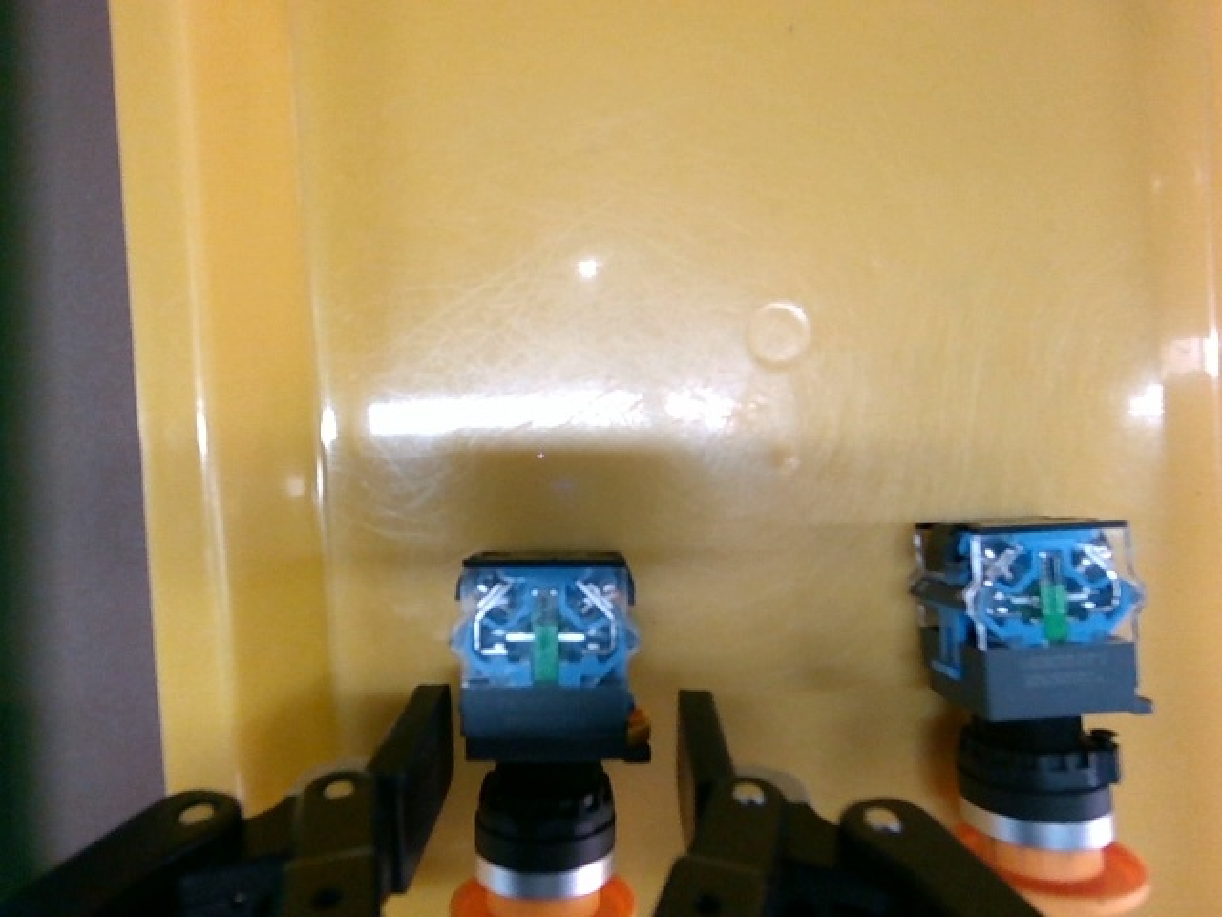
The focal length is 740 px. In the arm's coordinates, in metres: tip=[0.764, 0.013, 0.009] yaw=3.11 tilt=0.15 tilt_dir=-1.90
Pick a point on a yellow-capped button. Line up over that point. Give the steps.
Yellow-capped button: pixel (548, 709)
Spot straight below the gripper: (567, 730)
Offset right in the image ~ -0.002 m
Offset up in the image ~ 0.011 m
Image right, in the arm's axes = (cos(yaw), sin(yaw)) = (cos(3.11), sin(3.11)) = (-1.000, 0.032)
Image up, in the arm's axes = (-sin(yaw), cos(yaw)) = (-0.032, -1.000)
Move = offset right * image right + offset up * image up = -0.002 * (-1.000, 0.032) + 0.011 * (-0.032, -1.000) = (0.002, -0.011) m
Goal = tip + move = (0.764, 0.013) + (0.002, -0.011) = (0.766, 0.002) m
Length of the move = sqrt(0.002**2 + (-0.011)**2) = 0.011 m
Lined up already (within 0.02 m)? 0.011 < 0.02, so yes
